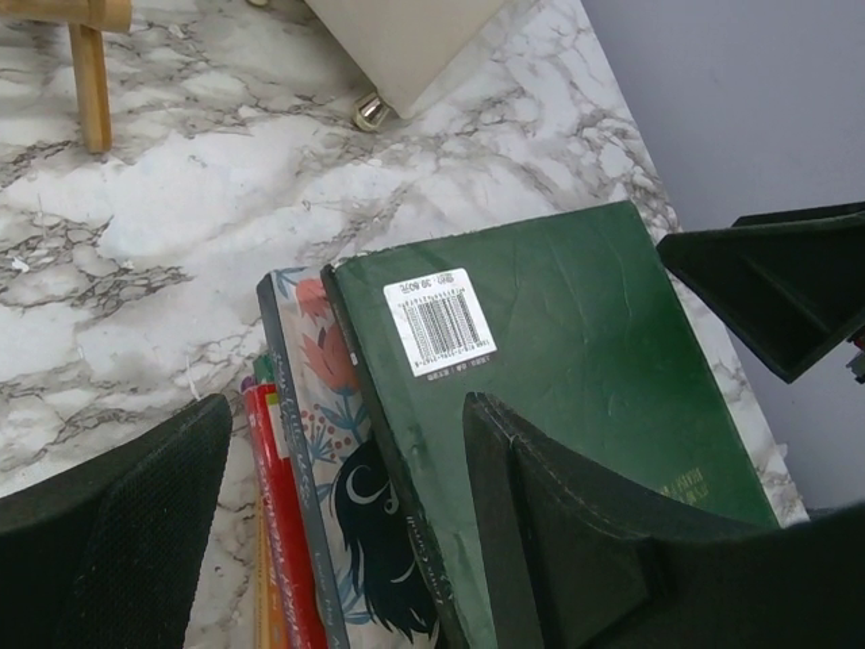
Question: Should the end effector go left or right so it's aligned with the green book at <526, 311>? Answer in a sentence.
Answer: The green book at <526, 311> lies to the gripper's right.

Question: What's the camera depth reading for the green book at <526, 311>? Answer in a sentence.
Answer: The picture puts the green book at <526, 311> at a depth of 21.5 centimetres.

